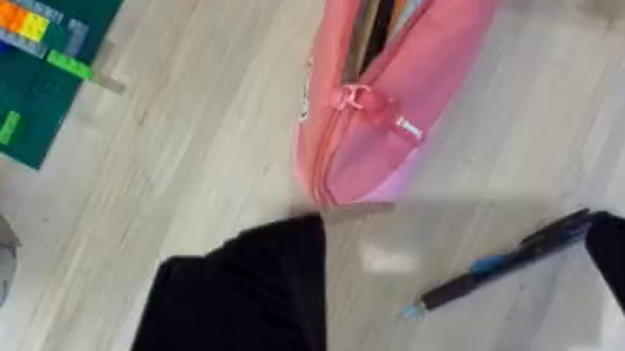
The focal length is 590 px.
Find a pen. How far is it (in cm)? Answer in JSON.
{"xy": [563, 232], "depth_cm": 37.2}
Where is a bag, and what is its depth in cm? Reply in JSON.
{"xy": [371, 115], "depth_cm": 32.9}
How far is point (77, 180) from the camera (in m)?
0.429
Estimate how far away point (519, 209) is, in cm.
38.6
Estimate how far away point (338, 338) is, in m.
0.392
